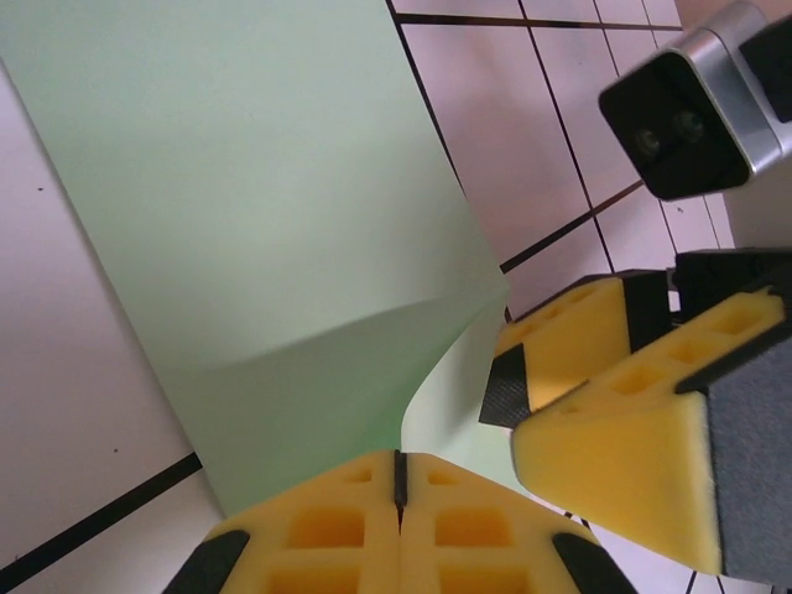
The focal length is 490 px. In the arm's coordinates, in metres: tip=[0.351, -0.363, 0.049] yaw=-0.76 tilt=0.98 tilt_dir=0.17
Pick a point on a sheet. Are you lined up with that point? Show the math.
Sheet: at (248, 186)
Spot straight below the gripper: (297, 467)
Offset right in the picture ≈ -0.020 m
Offset up in the picture ≈ 0.069 m
Picture right, in the arm's axes = (cos(yaw), sin(yaw)) = (cos(-0.76), sin(-0.76)) = (0.725, -0.689)
Picture up, in the arm's axes = (-sin(yaw), cos(yaw)) = (0.689, 0.725)
Move = offset right × picture right + offset up × picture up = -0.020 × (0.725, -0.689) + 0.069 × (0.689, 0.725) = (0.033, 0.064) m
Target = tip + move = (0.351, -0.363) + (0.033, 0.064) = (0.384, -0.299) m
Length of the move = √(0.033² + 0.064²) = 0.072 m
Lined up (within 0.02 m)? 0.072 ≥ 0.02, so no
